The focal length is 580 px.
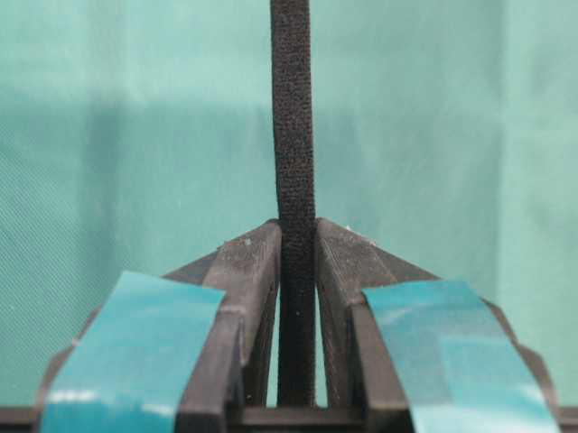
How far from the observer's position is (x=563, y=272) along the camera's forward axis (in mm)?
253

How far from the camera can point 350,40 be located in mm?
255

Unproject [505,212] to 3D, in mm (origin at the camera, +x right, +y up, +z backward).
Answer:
(100, 0, -254)

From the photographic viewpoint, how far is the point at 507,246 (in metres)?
0.253

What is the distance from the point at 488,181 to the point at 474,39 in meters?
0.064

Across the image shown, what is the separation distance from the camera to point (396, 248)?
253 millimetres

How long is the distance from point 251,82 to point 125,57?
0.058 metres

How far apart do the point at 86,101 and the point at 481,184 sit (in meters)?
0.178

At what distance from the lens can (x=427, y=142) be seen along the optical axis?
25.4 cm

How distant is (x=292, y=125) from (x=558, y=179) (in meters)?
0.167

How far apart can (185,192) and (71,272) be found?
0.059 m

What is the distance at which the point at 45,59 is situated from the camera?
25.3 centimetres

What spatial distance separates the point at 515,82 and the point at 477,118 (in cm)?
2.5

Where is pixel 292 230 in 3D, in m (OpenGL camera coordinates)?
(0.003, -0.005, -0.147)

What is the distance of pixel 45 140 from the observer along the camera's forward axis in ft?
0.816

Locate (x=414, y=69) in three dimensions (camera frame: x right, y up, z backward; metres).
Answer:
(0.060, 0.064, -0.256)

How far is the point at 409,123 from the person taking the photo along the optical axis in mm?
254

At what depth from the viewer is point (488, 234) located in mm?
253
